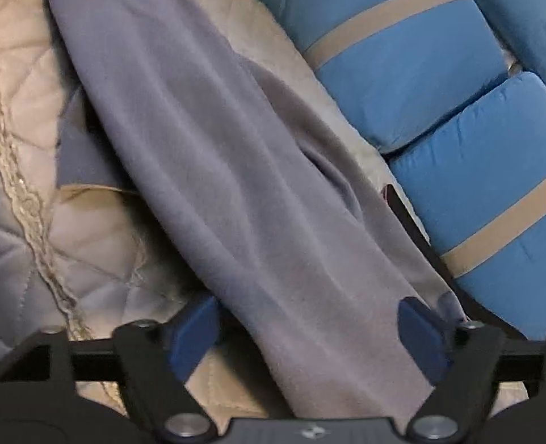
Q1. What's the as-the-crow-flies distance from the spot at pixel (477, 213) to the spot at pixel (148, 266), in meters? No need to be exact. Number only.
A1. 0.54

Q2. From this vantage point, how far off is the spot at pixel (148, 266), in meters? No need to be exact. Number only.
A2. 0.18

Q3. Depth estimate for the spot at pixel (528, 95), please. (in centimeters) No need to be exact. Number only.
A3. 59

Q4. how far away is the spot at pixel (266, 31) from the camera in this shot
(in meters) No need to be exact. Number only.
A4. 0.60

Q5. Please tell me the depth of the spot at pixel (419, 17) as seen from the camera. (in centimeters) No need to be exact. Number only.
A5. 61

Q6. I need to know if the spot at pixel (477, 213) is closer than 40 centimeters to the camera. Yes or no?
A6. No.

